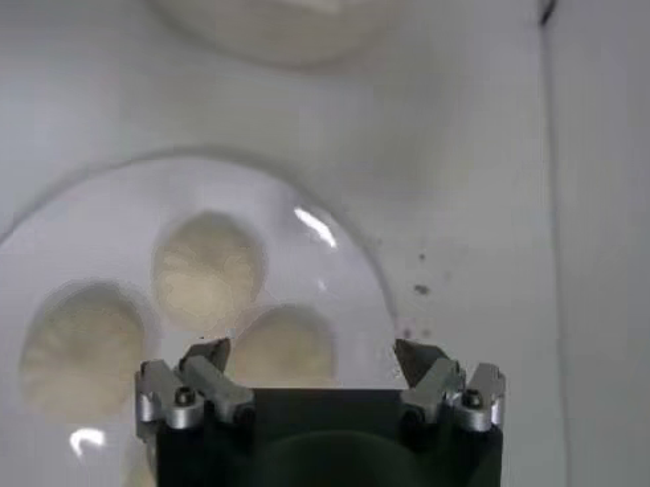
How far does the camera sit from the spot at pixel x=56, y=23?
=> Estimated at 33 cm.
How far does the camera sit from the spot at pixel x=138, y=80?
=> Estimated at 34 cm.
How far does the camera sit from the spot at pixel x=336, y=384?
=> Estimated at 35 cm.
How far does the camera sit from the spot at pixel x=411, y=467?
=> Estimated at 13 cm.
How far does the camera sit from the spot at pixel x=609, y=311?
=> Estimated at 41 cm.
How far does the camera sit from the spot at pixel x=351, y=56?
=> Estimated at 39 cm.
